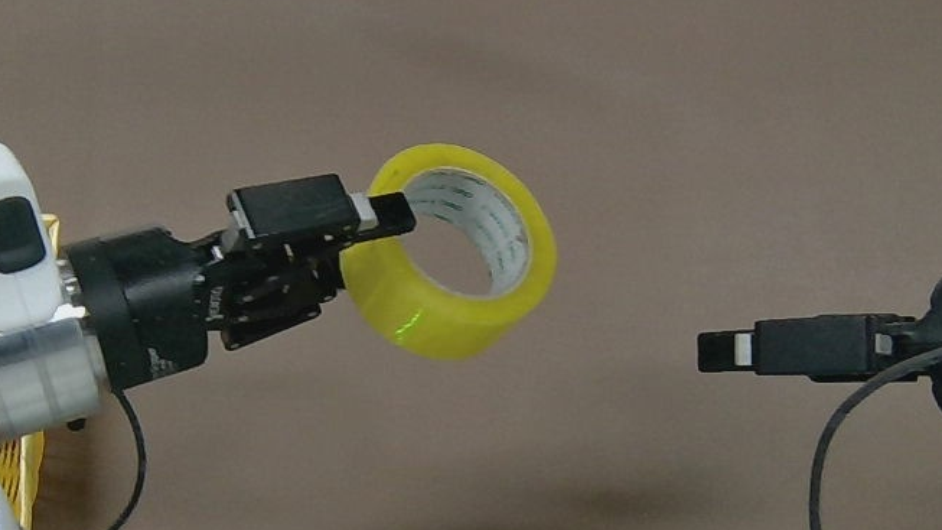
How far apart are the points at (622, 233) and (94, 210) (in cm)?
47.8
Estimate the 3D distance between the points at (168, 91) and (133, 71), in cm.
3.8
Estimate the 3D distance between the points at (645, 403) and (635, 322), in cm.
7.3
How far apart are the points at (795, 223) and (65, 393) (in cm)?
67.6
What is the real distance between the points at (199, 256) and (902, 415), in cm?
66.9
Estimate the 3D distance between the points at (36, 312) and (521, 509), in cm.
51.5
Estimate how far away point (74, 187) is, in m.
0.89
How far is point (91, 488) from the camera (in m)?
0.86
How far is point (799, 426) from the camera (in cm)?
88.3
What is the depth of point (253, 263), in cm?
48.7
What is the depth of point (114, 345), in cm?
46.1
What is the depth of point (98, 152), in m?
0.90
